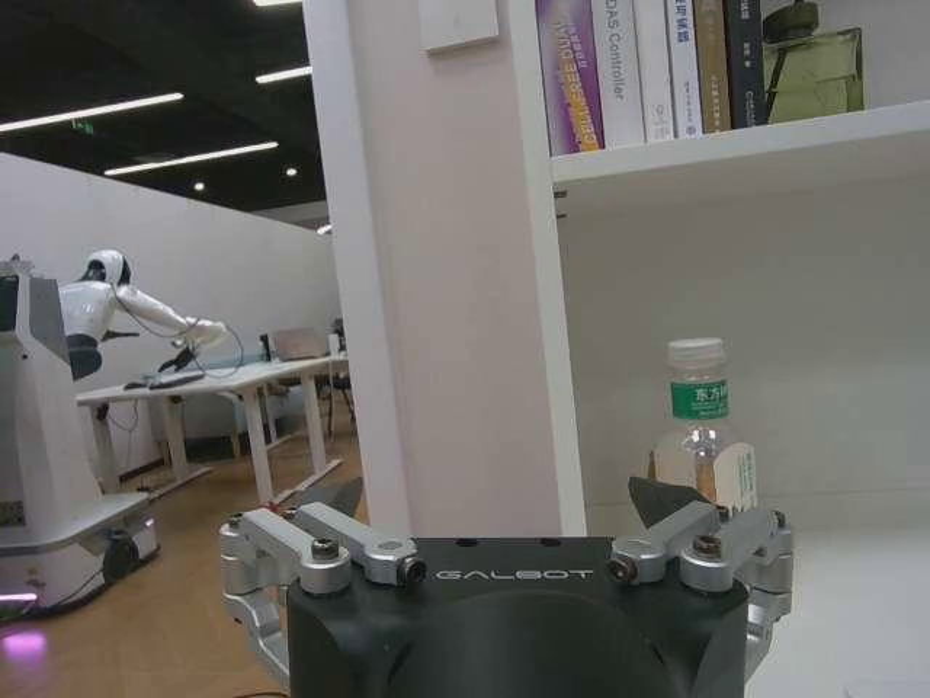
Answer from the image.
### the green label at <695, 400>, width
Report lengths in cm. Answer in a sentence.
The width of the green label at <695, 400> is 2.6 cm.

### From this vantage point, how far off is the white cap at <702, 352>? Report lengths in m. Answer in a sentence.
The white cap at <702, 352> sits 0.417 m from the camera.

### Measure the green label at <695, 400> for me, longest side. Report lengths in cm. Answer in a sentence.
Tip to tip, the green label at <695, 400> measures about 3.8 cm.

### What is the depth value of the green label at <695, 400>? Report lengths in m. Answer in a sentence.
From the viewpoint of this photo, the green label at <695, 400> is 0.419 m away.

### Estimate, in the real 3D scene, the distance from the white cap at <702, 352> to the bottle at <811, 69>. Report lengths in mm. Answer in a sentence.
The direct distance between the white cap at <702, 352> and the bottle at <811, 69> works out to 264 mm.

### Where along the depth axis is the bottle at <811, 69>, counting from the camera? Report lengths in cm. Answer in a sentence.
The camera is separated from the bottle at <811, 69> by 46.7 cm.

